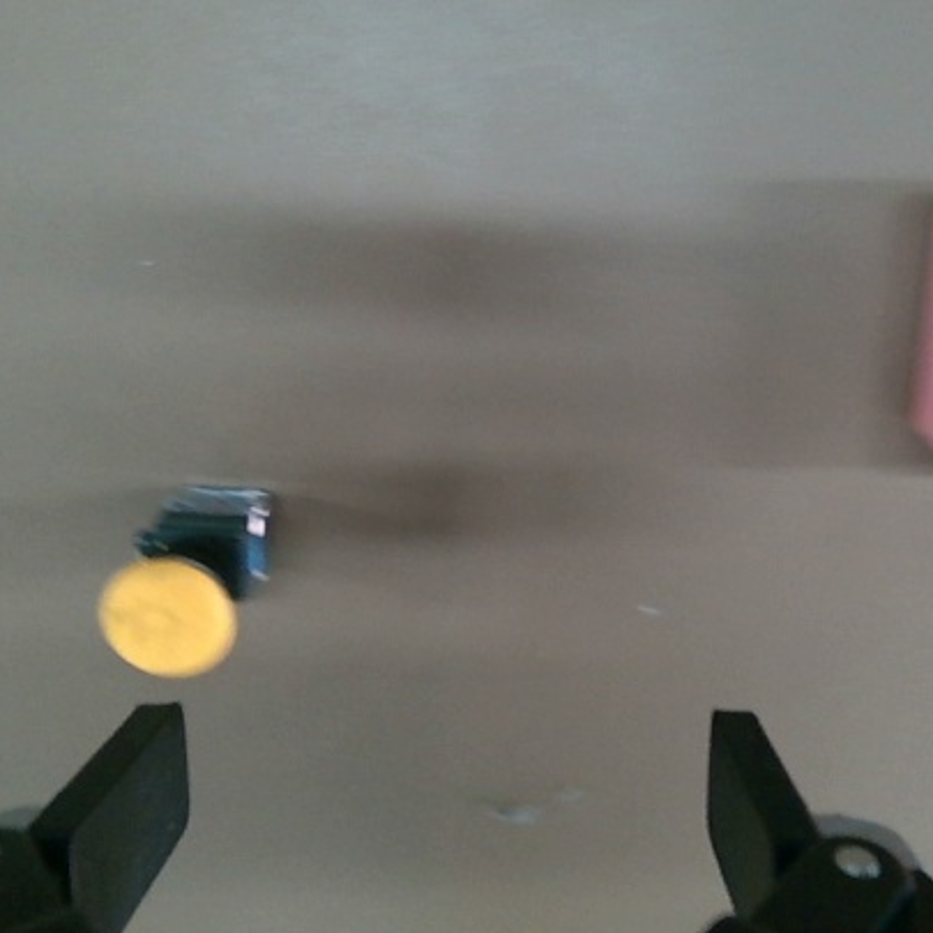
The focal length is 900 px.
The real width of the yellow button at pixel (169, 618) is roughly 40 millimeters.
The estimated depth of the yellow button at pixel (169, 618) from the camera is 271 millimeters.
